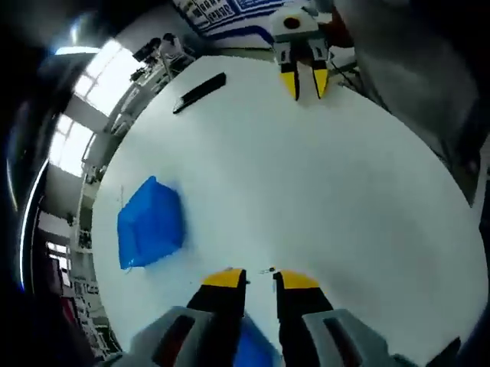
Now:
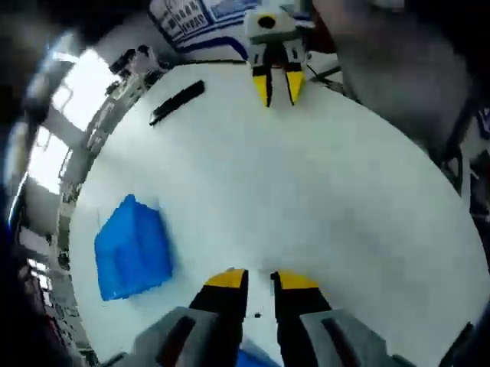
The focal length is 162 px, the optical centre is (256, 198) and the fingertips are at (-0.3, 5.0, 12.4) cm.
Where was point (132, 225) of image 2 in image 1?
[151, 204]
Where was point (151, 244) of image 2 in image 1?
[168, 221]
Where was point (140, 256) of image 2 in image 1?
[157, 230]
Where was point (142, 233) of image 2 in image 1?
[161, 211]
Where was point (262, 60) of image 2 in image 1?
[289, 58]
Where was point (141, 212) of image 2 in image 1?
[161, 193]
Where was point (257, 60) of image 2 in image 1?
[284, 58]
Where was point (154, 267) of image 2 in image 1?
[169, 241]
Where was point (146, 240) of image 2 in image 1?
[164, 218]
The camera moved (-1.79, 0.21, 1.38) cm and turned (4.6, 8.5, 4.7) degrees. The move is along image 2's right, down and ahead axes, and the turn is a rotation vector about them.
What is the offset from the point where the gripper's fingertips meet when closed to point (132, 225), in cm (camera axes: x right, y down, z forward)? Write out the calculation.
In image 1: (151, 204)
Lens distortion: too large to triangulate
Depth ≈ 14.8 cm
Right of the camera ≈ -14.9 cm
Down from the camera ≈ 3.3 cm
From the fingertips = (right, down, depth) - fingertips = (-14.9, 3.3, 14.8) - (-0.3, 5.0, 12.4) = (-14.6, -1.7, 2.4) cm
Would closing now pinch that exact spot? no
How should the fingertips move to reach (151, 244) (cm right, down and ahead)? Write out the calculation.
In image 1: (168, 221)
Lens distortion: too large to triangulate
Depth ≈ 16.3 cm
Right of the camera ≈ -13.1 cm
Down from the camera ≈ 5.7 cm
From the fingertips = (right, down, depth) - fingertips = (-13.1, 5.7, 16.3) - (-0.3, 5.0, 12.4) = (-12.8, 0.7, 3.9) cm
Would closing now pinch that exact spot? no
